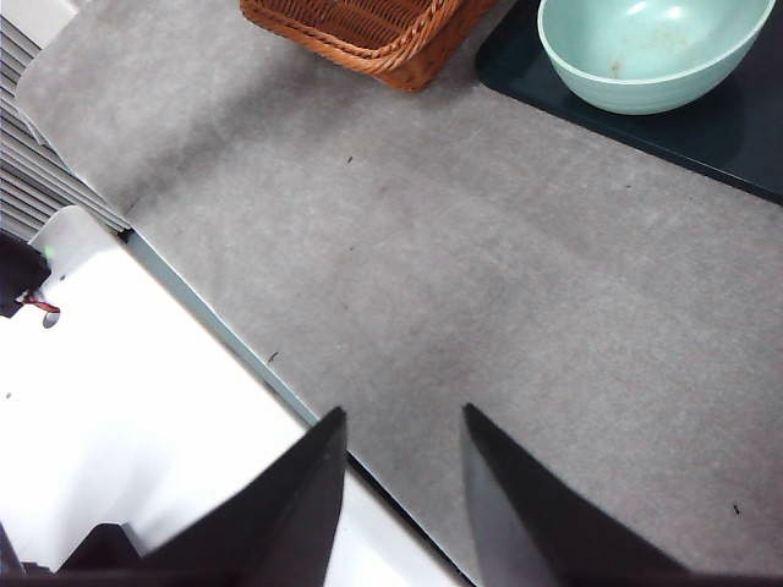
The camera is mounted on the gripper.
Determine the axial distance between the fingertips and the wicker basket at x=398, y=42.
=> About 11.1 inches.
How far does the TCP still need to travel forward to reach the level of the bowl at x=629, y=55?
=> About 11.2 inches.
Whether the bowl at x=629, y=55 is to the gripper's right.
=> Yes.
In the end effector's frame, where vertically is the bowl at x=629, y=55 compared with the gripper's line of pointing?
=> 3.3 inches up.
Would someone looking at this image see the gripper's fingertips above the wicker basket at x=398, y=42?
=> No.
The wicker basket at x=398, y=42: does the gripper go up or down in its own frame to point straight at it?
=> Up.
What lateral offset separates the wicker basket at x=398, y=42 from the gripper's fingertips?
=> 0.1 inches left.
